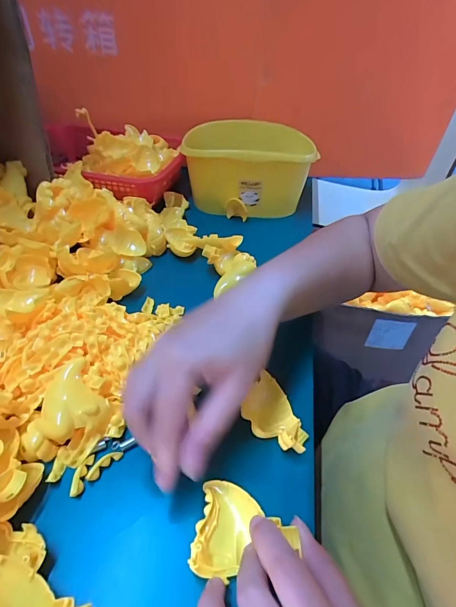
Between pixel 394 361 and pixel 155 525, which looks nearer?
pixel 155 525

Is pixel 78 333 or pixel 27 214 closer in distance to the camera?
pixel 78 333

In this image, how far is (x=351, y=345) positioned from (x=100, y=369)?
0.753 m

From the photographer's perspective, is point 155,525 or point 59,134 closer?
point 155,525

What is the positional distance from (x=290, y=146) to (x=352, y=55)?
0.213 metres

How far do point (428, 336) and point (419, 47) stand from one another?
63.4 centimetres

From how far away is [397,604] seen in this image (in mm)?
231

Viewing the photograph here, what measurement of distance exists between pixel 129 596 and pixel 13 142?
51.3 centimetres

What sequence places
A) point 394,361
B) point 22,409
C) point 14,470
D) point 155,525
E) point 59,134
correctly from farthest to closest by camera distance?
point 394,361, point 59,134, point 22,409, point 155,525, point 14,470

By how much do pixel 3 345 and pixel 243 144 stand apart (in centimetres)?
55.2

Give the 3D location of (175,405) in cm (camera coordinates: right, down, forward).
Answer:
(-3.3, 6.5, 22.4)

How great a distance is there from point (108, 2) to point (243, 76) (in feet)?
0.733

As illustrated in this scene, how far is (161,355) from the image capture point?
0.223 metres

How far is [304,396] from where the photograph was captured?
1.064 ft

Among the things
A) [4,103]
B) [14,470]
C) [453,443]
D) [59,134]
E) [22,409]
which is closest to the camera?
[453,443]

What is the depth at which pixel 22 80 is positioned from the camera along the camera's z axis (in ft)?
1.290

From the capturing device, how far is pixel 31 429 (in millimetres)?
266

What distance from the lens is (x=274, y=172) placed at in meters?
0.512

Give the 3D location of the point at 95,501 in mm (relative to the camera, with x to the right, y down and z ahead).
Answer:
(-96, 144, 255)

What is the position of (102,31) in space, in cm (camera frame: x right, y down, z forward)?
(-20.3, -43.9, 56.7)

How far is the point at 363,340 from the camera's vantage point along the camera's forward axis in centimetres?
91.0

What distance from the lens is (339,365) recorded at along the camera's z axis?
0.555 meters

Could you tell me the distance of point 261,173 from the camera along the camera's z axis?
0.512m
